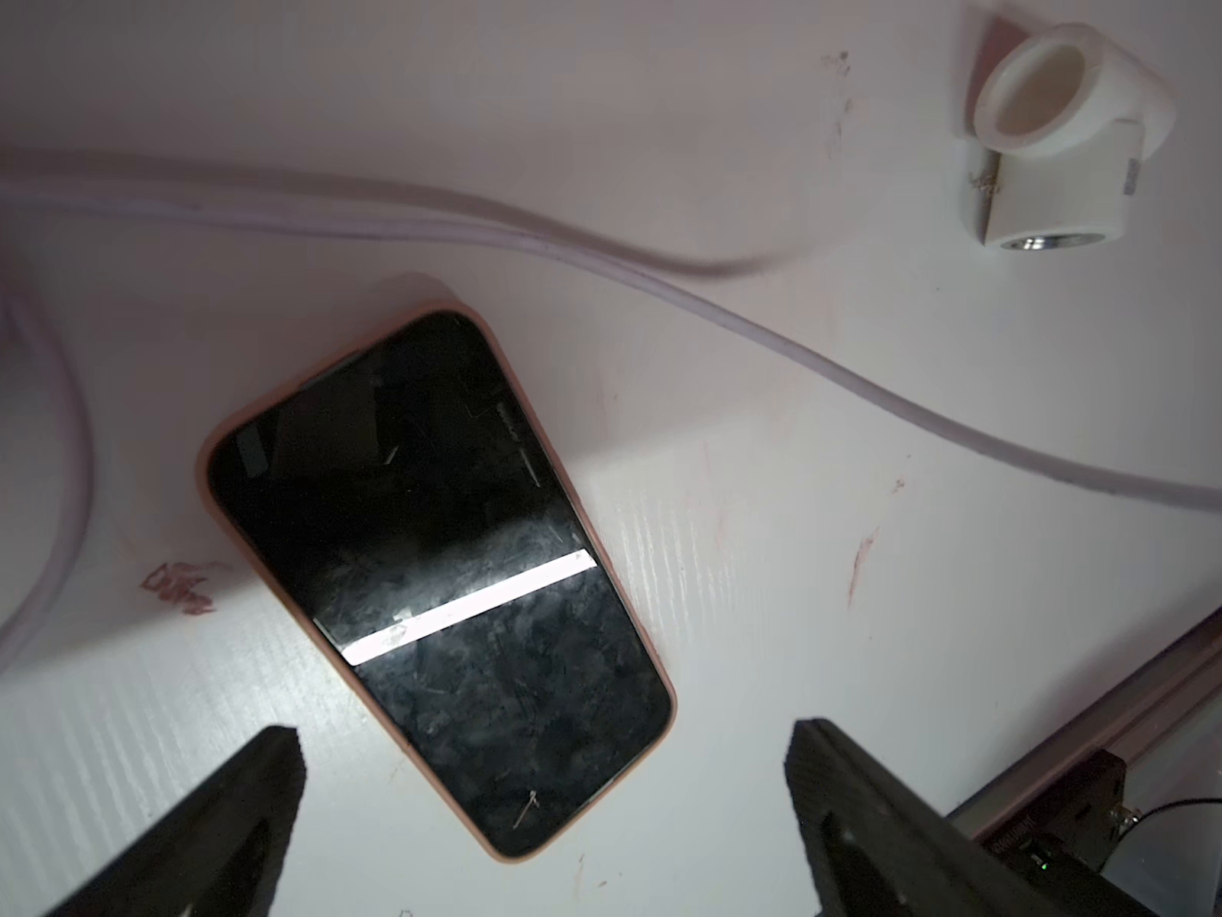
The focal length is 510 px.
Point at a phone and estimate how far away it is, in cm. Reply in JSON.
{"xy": [386, 482], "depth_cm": 12.6}
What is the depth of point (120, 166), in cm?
10.5
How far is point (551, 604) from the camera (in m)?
0.147
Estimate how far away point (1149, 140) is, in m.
0.176
